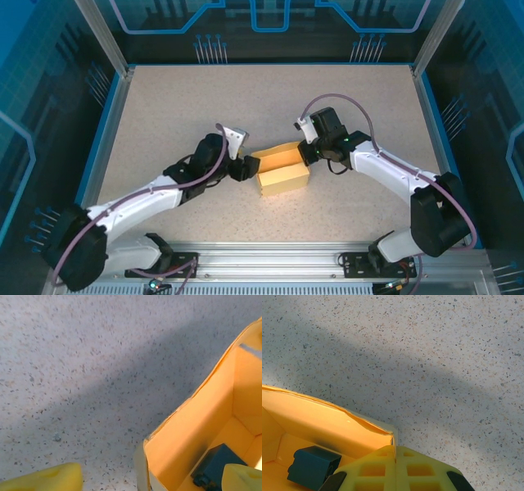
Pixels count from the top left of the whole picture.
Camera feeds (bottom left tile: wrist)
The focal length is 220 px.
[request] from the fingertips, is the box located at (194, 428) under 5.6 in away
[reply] yes
